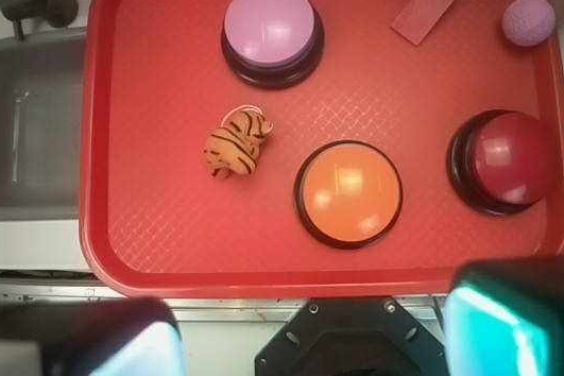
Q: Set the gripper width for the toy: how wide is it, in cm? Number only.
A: 3.9
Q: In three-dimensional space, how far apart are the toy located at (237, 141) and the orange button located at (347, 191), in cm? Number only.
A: 9.3
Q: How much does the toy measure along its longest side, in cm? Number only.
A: 6.4
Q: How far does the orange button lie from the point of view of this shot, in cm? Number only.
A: 27.1
